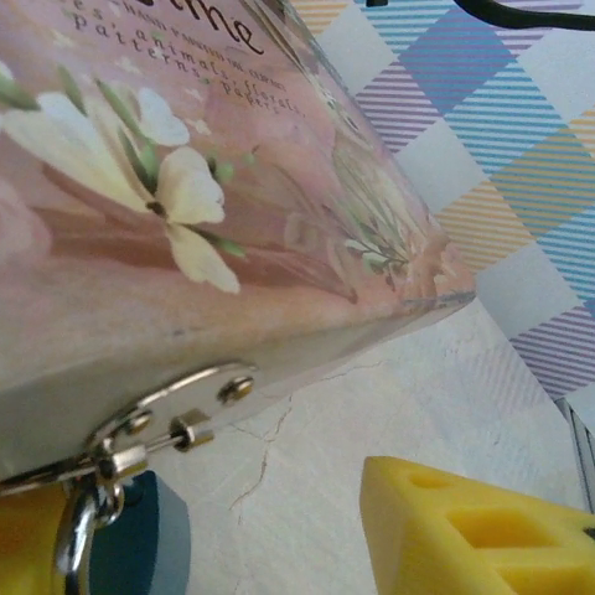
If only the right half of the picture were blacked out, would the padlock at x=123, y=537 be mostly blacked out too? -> no
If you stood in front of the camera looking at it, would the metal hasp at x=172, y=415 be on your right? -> yes
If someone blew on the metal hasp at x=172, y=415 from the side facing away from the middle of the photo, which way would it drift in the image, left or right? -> right
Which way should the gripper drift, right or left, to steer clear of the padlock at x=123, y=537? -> right
